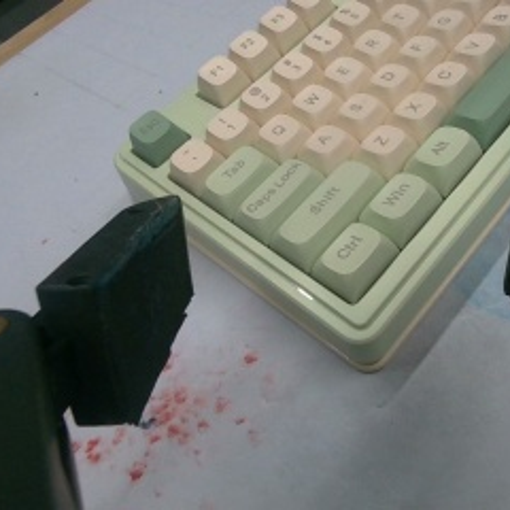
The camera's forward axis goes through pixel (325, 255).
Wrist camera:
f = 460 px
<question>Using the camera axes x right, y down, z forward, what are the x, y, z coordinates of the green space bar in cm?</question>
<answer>(6.4, -5.9, 16.0)</answer>
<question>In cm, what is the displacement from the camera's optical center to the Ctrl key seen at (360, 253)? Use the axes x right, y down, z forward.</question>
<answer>(1.0, -0.1, 13.7)</answer>
